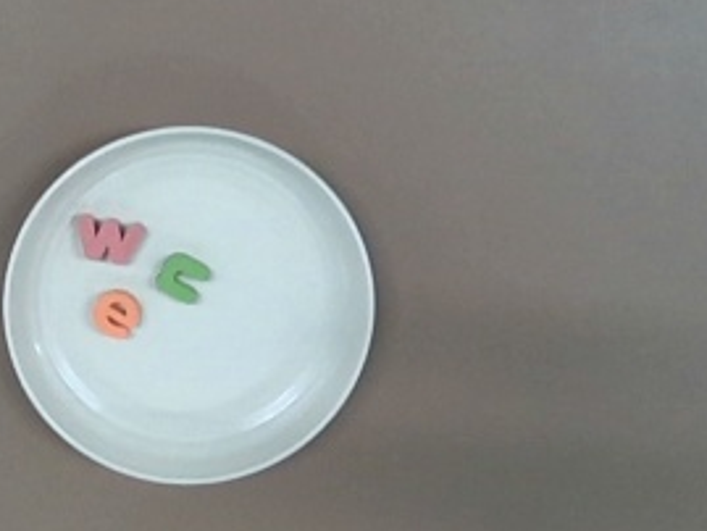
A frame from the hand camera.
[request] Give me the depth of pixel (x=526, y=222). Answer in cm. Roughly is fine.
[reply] 59 cm
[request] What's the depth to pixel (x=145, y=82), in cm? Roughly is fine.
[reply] 53 cm
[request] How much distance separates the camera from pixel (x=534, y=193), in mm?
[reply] 583 mm
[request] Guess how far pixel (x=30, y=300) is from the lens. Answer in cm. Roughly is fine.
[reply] 53 cm
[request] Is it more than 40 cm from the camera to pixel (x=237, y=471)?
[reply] yep
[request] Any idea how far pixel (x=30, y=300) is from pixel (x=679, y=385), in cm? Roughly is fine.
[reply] 38 cm
